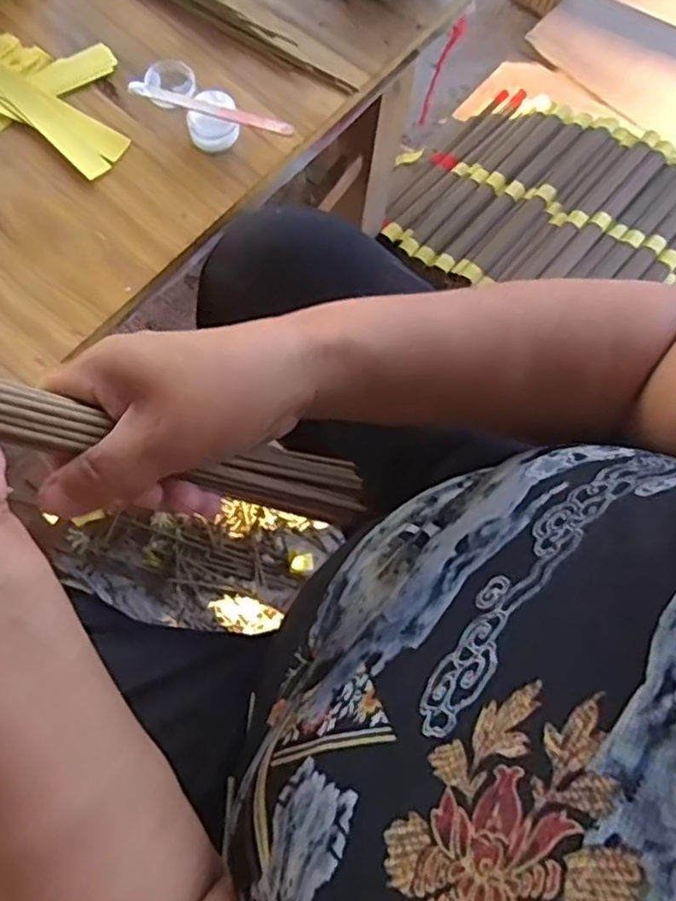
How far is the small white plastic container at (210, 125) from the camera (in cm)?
48.9
